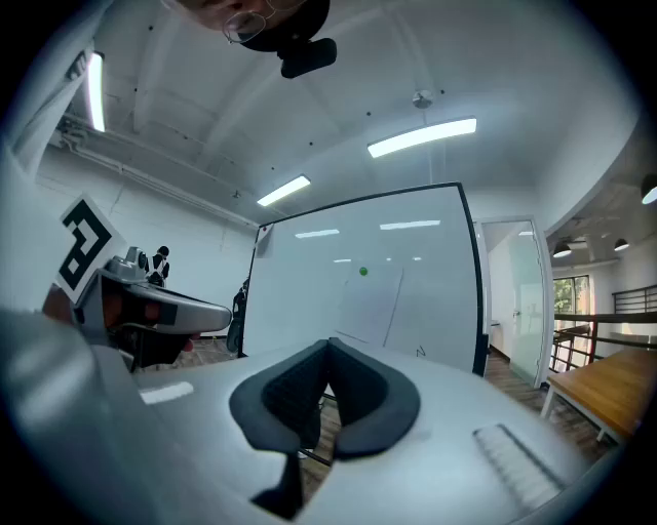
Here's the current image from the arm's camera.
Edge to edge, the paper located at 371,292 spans 19.9 cm.
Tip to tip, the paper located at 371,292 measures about 29.5 cm.
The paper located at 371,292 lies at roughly 56.3 cm from the camera.
